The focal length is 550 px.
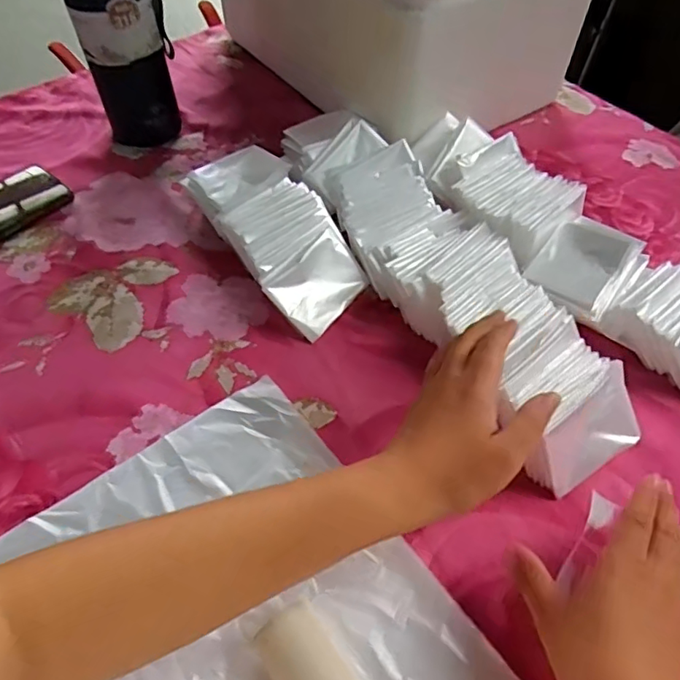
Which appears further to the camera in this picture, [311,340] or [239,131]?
[239,131]

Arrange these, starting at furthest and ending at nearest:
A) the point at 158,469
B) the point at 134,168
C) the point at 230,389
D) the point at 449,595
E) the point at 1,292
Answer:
1. the point at 134,168
2. the point at 1,292
3. the point at 230,389
4. the point at 158,469
5. the point at 449,595

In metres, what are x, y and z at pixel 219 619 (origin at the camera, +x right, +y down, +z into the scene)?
(-0.060, 0.138, 0.273)

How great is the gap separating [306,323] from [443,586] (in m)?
0.227

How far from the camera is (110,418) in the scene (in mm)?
429

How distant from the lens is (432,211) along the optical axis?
0.515 m

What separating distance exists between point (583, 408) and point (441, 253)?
0.567ft

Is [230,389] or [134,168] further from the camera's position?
[134,168]

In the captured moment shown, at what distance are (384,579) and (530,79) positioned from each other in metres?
0.550

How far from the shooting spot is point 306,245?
0.483 meters

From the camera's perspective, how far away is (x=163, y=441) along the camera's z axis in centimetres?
41.4

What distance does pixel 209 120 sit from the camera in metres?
0.654

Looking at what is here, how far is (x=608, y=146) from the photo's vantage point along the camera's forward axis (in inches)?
24.87

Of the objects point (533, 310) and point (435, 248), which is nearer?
point (533, 310)

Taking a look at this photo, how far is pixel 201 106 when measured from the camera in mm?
670

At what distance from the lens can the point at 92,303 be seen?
0.495 metres

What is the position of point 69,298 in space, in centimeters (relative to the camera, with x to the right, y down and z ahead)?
(-24.1, -3.7, 49.3)

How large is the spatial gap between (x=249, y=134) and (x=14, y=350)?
0.342 meters

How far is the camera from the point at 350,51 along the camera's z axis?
0.577 metres

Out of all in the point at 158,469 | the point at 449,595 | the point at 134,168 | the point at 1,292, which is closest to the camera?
the point at 449,595

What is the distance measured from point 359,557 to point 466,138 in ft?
1.322

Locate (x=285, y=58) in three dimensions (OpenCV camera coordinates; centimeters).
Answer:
(-6.7, -34.6, 68.0)

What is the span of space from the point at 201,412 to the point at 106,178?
309mm
